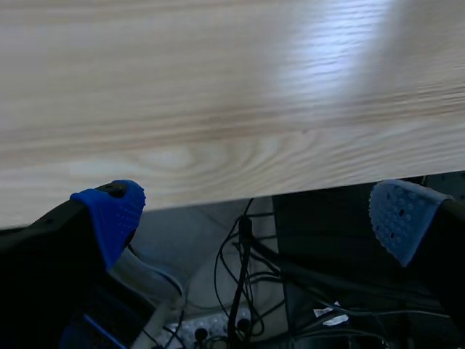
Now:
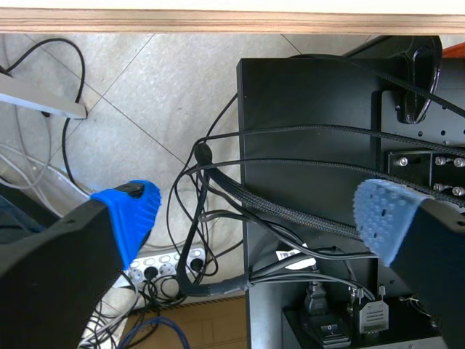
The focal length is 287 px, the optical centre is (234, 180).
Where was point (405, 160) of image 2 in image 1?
hidden
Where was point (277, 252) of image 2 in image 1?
[314, 310]
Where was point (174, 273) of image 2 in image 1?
[223, 334]
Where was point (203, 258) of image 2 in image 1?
[249, 318]
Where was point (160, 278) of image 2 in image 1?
[209, 340]
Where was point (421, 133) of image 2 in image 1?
hidden
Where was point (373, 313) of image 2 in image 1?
out of view
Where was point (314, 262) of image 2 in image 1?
[346, 318]
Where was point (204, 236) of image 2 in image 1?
[249, 297]
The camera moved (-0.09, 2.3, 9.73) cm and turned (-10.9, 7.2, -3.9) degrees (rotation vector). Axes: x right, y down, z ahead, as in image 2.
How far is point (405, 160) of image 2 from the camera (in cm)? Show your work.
Match in image 1: hidden, so can't triangulate
Estimated depth: about 31.9 cm
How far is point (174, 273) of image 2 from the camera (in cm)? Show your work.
Match in image 1: (223, 334)
Lens distortion: small
Without the rotation = (223, 334) rotated by (10.9, -7.2, 3.9) degrees = (181, 269)
Shift in x = 181 - 174 = 7 px, too small to triangulate
Estimated depth: about 79.9 cm
